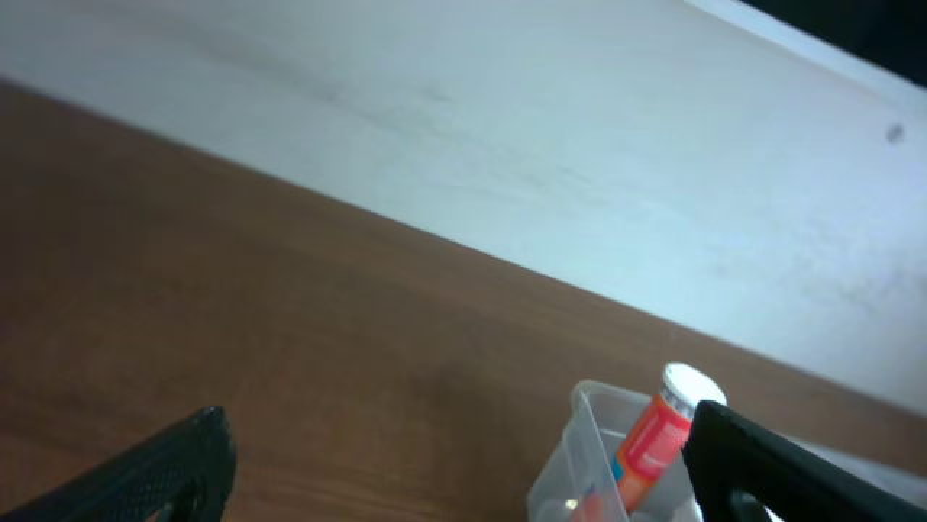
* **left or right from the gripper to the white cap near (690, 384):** right
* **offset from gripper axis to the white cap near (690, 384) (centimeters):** right by 12, down by 10
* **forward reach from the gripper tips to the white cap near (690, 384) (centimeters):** 13
